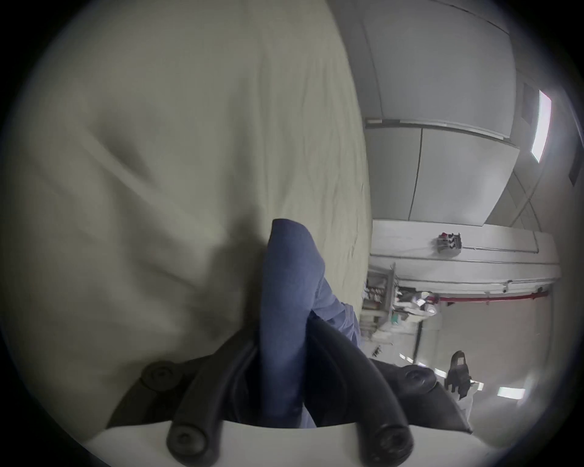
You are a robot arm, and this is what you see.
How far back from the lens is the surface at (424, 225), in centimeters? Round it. 225 cm
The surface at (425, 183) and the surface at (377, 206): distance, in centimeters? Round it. 63 cm
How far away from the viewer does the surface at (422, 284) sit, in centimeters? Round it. 207 cm
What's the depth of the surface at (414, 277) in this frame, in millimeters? 2112 mm
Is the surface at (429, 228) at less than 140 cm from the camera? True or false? False
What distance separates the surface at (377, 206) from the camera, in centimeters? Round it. 180 cm
